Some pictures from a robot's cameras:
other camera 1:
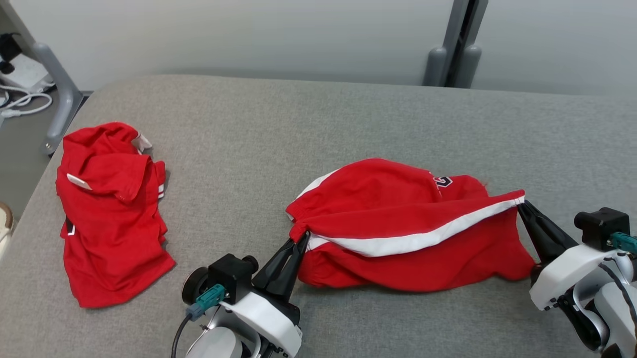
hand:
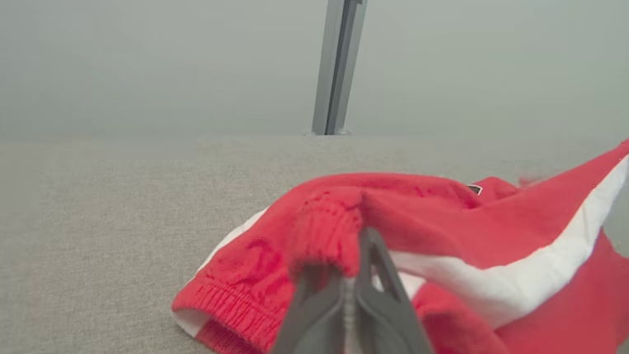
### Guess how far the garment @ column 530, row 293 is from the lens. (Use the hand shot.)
15.1 centimeters.

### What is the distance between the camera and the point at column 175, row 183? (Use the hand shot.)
33.1 centimeters.

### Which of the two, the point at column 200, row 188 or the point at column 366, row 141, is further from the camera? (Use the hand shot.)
The point at column 366, row 141.

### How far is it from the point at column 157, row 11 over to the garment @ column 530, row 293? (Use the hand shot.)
59.4 centimeters.

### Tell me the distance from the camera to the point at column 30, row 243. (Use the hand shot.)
25.3 centimeters.

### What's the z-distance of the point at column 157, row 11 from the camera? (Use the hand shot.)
58.5 centimeters.

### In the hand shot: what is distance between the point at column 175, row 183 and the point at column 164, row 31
35.8 centimeters.

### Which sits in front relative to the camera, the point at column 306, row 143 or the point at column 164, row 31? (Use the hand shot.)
The point at column 306, row 143.

